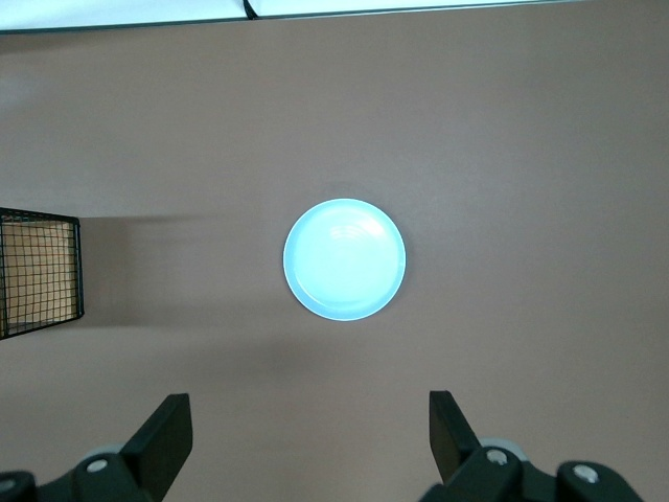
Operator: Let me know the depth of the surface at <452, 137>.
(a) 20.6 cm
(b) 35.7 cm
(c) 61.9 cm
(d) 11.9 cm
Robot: c
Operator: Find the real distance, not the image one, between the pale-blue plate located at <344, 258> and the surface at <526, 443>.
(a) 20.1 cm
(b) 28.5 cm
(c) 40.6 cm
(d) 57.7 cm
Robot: c
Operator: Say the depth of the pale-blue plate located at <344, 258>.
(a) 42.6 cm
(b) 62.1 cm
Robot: b
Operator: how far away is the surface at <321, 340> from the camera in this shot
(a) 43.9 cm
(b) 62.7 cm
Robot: b
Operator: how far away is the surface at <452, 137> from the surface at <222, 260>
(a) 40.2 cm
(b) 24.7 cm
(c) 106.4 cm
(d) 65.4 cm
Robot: a
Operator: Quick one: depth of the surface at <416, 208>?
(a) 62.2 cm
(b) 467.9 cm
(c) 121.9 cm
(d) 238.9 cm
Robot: a
